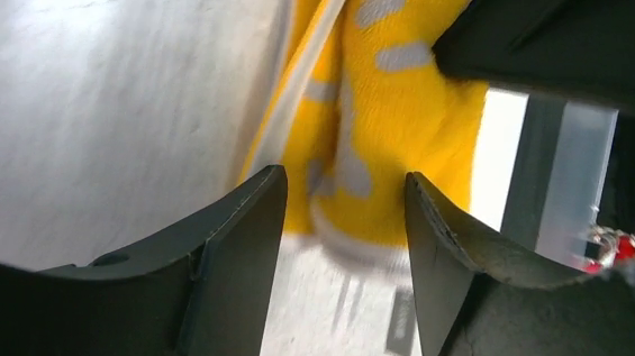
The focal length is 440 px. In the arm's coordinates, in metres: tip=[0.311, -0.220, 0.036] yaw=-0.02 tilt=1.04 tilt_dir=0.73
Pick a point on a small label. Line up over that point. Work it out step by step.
Small label: pixel (400, 336)
Going straight down, the gripper lands at: (342, 179)
Gap right in the picture ≈ 0.084 m
Gap up in the picture ≈ -0.131 m
Picture right, in the arm's axes = (cos(yaw), sin(yaw)) = (cos(-0.02), sin(-0.02)) = (1.000, -0.020)
Picture up, in the arm's axes = (-sin(yaw), cos(yaw)) = (0.020, 1.000)
Move = gap right × picture right + gap up × picture up = 0.084 × (1.000, -0.020) + (-0.131) × (0.020, 1.000) = (0.081, -0.133) m
Goal = tip + move = (0.311, -0.220) + (0.081, -0.133) = (0.392, -0.353) m
Length of the move = √(0.081² + (-0.133)²) = 0.156 m
Already lined up (within 0.02 m)? 0.156 ≥ 0.02, so no
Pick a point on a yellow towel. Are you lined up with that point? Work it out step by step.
Yellow towel: pixel (363, 112)
Going straight down, the gripper lands at: (342, 179)
Gap right in the picture ≈ 0.008 m
Gap up in the picture ≈ 0.022 m
Picture right, in the arm's axes = (cos(yaw), sin(yaw)) = (cos(-0.02), sin(-0.02)) = (1.000, -0.020)
Picture up, in the arm's axes = (-sin(yaw), cos(yaw)) = (0.020, 1.000)
Move = gap right × picture right + gap up × picture up = 0.008 × (1.000, -0.020) + 0.022 × (0.020, 1.000) = (0.008, 0.022) m
Goal = tip + move = (0.311, -0.220) + (0.008, 0.022) = (0.319, -0.198) m
Length of the move = √(0.008² + 0.022²) = 0.023 m
Lined up (within 0.02 m)? 0.023 ≥ 0.02, so no
